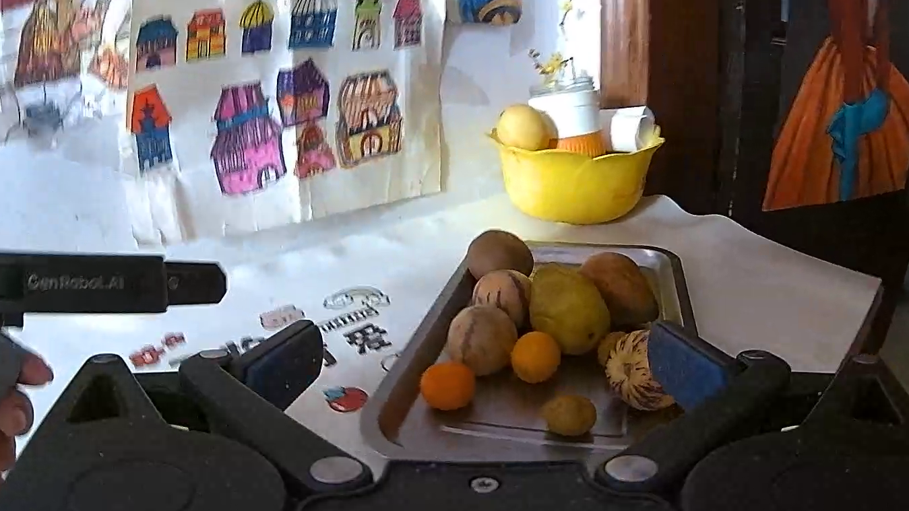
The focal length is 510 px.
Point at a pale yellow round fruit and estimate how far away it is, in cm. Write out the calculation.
Location: (521, 126)
Opposite edges: (498, 121), (550, 132)
Apparent size = sqrt((550 - 498)**2 + (132 - 121)**2) = 53 px
True size ~ 5.6 cm
Distance from the camera = focal length * true size / apparent size = 510 * 5.6 / 53 = 53.9 cm
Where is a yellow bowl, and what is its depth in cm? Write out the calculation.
Location: (552, 184)
Opposite edges: (503, 178), (645, 176)
Apparent size = sqrt((645 - 503)**2 + (178 - 176)**2) = 142 px
True size ~ 16.2 cm
Distance from the camera = focal length * true size / apparent size = 510 * 16.2 / 142 = 58.2 cm
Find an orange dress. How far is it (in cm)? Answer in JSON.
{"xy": [802, 175], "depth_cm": 83.7}
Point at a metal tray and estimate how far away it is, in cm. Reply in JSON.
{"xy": [499, 427], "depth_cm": 27.8}
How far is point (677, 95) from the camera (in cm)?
67.9
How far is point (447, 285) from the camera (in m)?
0.426
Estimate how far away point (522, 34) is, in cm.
65.3
